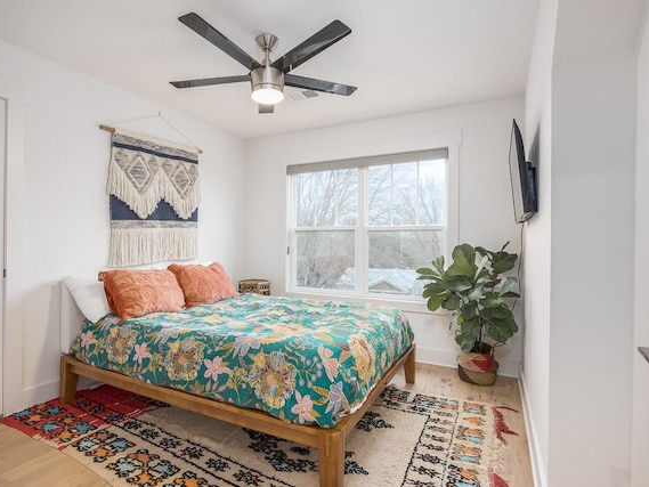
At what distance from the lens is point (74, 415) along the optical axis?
2.53 metres

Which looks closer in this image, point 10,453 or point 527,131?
point 10,453

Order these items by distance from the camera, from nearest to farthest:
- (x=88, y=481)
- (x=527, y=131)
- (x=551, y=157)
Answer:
1. (x=551, y=157)
2. (x=88, y=481)
3. (x=527, y=131)

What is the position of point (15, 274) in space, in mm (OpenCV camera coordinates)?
(-2218, 221, 2554)

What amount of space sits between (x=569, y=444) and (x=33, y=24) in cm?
374

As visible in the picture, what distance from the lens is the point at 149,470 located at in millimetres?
1948

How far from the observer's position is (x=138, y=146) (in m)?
3.40

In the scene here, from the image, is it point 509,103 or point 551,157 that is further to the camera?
point 509,103

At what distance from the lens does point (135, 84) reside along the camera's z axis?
3.18 meters

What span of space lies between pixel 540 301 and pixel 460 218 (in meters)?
1.83

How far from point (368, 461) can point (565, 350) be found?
1.22m

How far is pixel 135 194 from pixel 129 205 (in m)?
0.12

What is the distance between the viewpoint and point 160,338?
2343 millimetres

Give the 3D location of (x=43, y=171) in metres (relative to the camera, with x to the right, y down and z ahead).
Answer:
(-2.16, -0.55, 2.74)

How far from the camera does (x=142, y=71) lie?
292 centimetres

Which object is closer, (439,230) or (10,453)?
(10,453)

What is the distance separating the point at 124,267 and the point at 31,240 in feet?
2.58

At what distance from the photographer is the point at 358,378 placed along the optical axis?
2.01 meters

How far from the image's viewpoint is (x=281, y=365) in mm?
1923

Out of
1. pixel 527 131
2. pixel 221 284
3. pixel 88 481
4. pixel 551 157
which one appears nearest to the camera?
pixel 551 157

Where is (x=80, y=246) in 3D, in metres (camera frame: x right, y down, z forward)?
(-2.04, 0.03, 2.99)

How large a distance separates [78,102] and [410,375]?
3642 mm

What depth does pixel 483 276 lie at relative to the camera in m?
3.30
